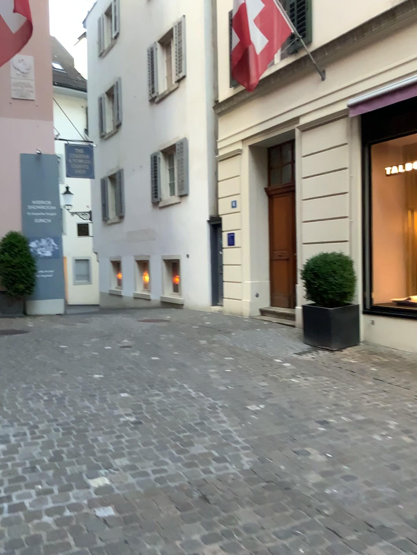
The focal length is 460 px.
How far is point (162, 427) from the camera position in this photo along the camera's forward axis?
3521mm

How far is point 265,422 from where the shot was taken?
3721mm

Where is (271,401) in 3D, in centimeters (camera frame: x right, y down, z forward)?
(59, 120, 429)

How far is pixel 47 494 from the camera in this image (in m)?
2.47

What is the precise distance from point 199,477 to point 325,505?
73 cm

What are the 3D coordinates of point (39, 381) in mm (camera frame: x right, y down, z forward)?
(-1678, 1099, 4613)

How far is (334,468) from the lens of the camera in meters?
2.95

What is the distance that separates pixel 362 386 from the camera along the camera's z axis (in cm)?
493

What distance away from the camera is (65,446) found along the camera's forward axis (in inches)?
121

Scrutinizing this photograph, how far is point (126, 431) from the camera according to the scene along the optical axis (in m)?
3.39

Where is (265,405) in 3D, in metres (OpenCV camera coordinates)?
(0.51, 1.20, 4.16)

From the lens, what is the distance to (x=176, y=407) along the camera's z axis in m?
3.98

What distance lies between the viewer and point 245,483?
2.70 m

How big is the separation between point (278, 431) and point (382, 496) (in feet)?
3.36
